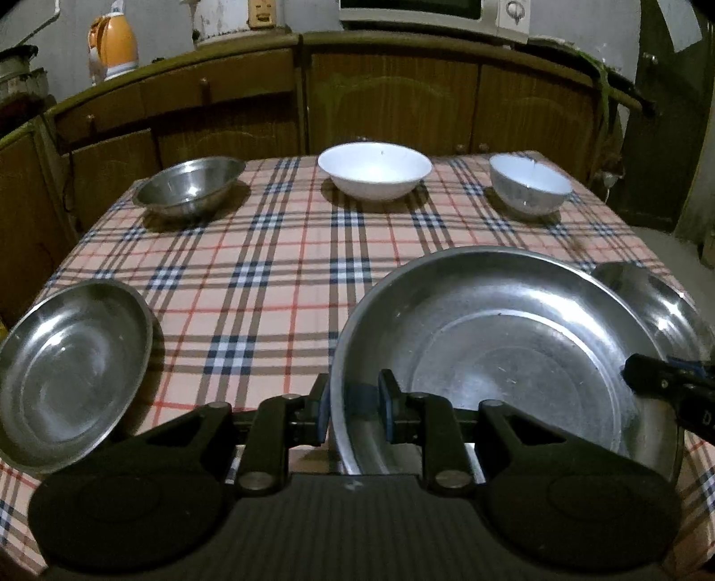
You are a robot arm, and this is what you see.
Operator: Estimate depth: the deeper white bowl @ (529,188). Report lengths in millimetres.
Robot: approximately 364 millimetres
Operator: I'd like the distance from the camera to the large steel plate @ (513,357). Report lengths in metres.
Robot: approximately 0.192 metres
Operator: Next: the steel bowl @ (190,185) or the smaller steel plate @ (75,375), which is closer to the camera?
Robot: the smaller steel plate
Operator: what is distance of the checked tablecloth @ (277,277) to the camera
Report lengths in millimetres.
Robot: approximately 321 millimetres
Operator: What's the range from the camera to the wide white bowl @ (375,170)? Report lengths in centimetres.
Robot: approximately 47.0 centimetres
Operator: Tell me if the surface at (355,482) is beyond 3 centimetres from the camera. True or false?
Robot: true
